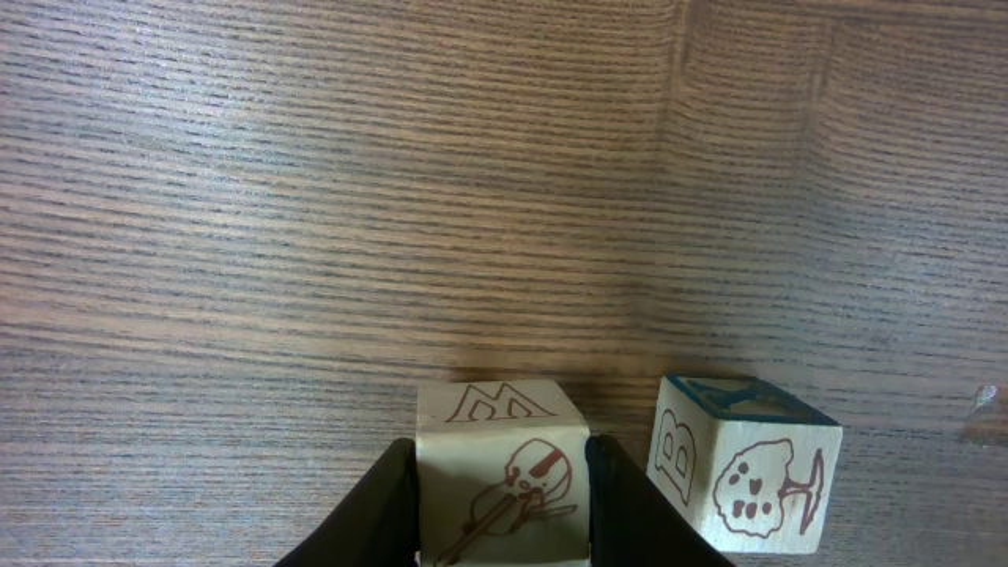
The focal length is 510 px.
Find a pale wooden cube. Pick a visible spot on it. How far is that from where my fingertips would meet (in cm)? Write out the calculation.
Where the fingertips would meet: pixel (500, 466), depth ≈ 9.5 cm
Pale wooden cube: pixel (501, 430), depth ≈ 8.7 cm
Ahead = object depth − fingertip depth = 8.7 − 9.5 = -0.8 cm
Right of the fingertips ≈ 0.0 cm
Down from the fingertips ≈ -0.9 cm
Distance = √(ahead² + right² + down²) = √((-0.8)² + 0.0² + (-0.9)²) = 1.2 cm
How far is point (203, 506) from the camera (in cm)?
13.1
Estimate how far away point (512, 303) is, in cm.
12.9
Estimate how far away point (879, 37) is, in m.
0.12
